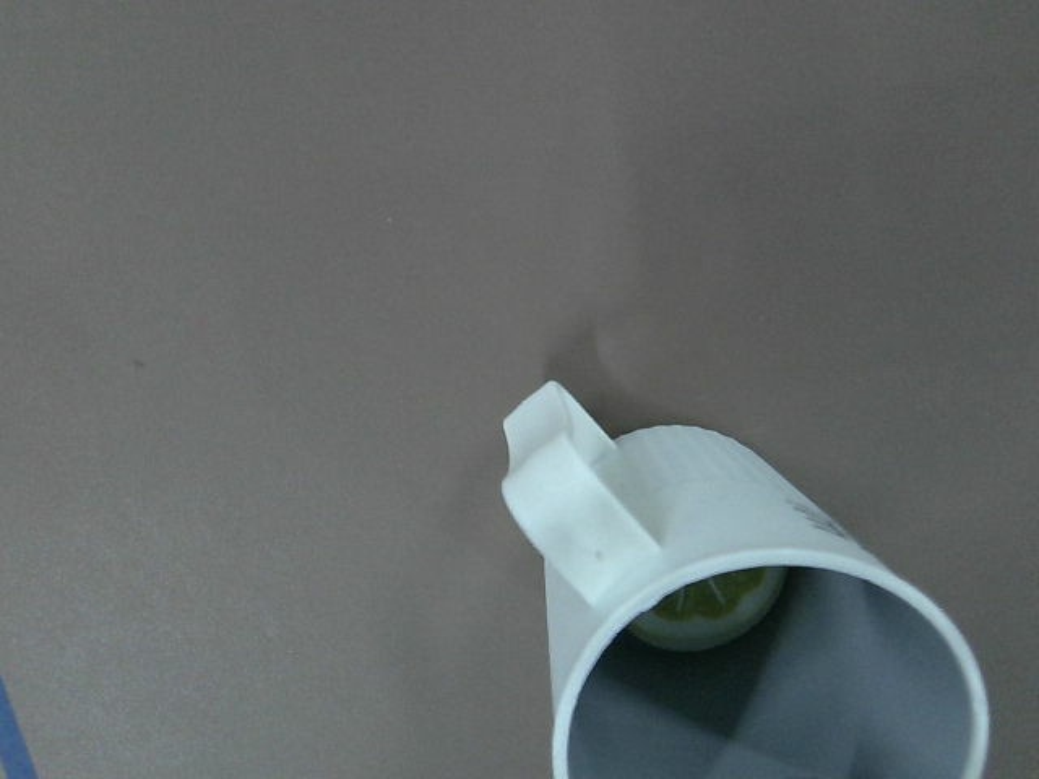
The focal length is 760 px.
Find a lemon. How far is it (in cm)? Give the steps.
Position in the image: (715, 601)
Edge pixels: (637, 636), (780, 591)
Span in pixels = sqrt((780 - 637)^2 + (636 - 591)^2) = 150 px
Physical span: about 4.4 cm
Distance = focal length * physical span / span in pixels = 760 * 4.4 / 150 = 22.3 cm
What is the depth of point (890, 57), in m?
0.205
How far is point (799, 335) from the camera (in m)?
0.222
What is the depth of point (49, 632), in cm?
24.0
